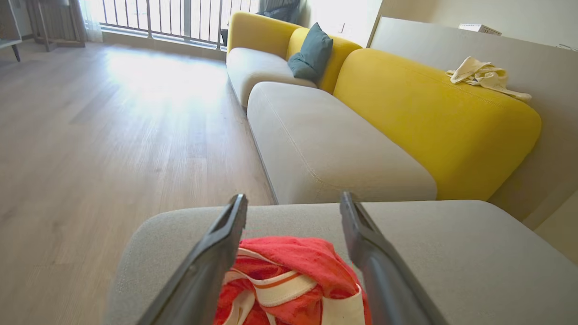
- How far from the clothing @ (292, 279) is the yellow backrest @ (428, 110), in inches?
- 37.5 in
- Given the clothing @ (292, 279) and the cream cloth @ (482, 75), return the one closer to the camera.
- the clothing
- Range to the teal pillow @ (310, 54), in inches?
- 65.4 in
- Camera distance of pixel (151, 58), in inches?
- 98.9 in
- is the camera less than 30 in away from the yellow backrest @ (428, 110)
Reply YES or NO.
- NO
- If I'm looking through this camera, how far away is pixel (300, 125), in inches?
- 37.1 in
